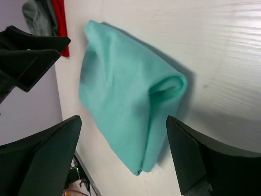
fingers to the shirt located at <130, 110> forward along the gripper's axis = 0.040 m
